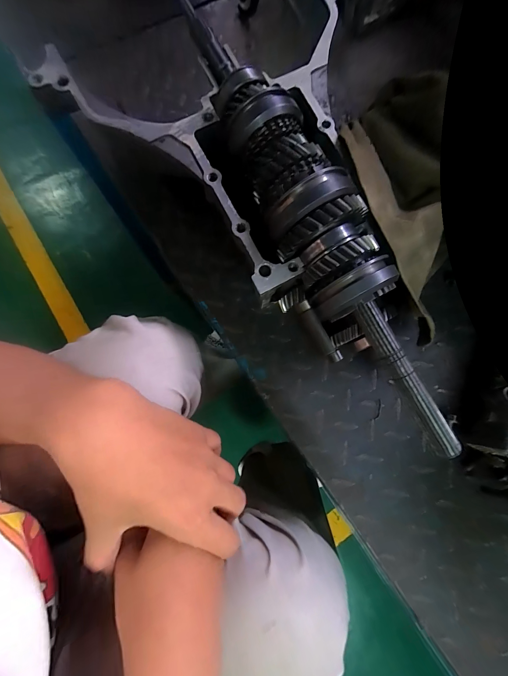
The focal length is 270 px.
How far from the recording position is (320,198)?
197 mm

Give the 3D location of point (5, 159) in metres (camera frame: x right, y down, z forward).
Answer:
(-1.164, -0.841, 1.311)

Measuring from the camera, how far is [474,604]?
0.831 ft

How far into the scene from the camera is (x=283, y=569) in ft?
0.780

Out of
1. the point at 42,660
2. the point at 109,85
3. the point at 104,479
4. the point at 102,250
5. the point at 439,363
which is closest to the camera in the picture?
the point at 104,479

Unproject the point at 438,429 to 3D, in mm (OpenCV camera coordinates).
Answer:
(145, 72, 213)

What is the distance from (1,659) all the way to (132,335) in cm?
23.3

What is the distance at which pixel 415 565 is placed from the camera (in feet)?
0.855

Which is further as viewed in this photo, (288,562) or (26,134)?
(26,134)

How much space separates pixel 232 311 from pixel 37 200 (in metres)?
1.380

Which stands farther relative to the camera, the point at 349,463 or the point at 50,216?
the point at 50,216

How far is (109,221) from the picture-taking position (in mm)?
1212

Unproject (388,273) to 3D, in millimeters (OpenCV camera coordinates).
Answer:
(99, -47, 199)

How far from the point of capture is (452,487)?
27.9 centimetres

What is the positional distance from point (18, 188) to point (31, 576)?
1.638m

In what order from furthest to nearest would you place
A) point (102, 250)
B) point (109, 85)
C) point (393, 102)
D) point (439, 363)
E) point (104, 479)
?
point (102, 250) > point (109, 85) > point (439, 363) > point (393, 102) > point (104, 479)

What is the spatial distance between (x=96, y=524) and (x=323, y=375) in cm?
23.6

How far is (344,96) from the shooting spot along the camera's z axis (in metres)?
0.426

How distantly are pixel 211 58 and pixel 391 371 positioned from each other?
1.192 ft

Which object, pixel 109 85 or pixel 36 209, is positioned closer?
pixel 109 85

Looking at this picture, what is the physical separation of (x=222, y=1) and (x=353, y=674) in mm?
1548

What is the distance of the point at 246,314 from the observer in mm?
327

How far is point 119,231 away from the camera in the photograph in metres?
1.166
